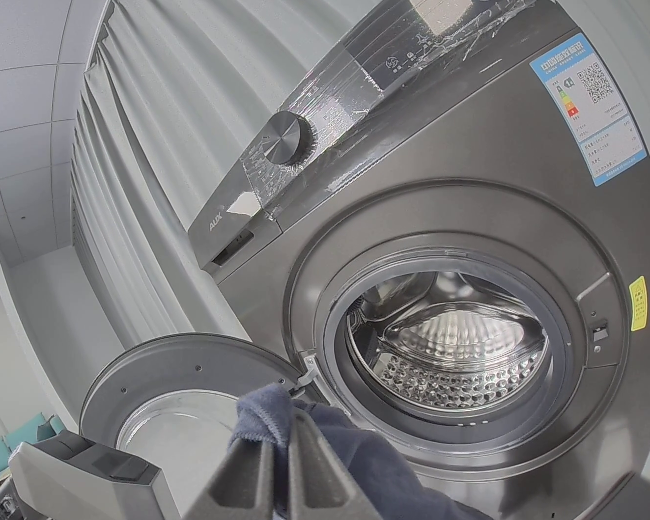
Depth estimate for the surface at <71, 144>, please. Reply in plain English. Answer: The surface at <71, 144> is at a depth of 69 inches.
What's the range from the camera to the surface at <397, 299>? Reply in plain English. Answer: Along the camera's viewing axis, the surface at <397, 299> is 25 inches out.
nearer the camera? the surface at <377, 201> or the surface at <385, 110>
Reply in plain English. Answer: Looking at the surface at <377, 201> and the surface at <385, 110>, what sits nearer the lens is the surface at <385, 110>.
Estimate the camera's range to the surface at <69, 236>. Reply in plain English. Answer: The surface at <69, 236> sits 112 inches from the camera.
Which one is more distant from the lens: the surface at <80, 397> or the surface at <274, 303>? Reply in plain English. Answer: For the surface at <80, 397> versus the surface at <274, 303>, the deeper object is the surface at <80, 397>.
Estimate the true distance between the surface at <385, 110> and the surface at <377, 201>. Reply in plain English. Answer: The surface at <377, 201> lies at a distance from the surface at <385, 110> of about 4 inches.
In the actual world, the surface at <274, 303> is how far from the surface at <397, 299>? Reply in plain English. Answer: The surface at <397, 299> lies at a distance from the surface at <274, 303> of about 14 inches.
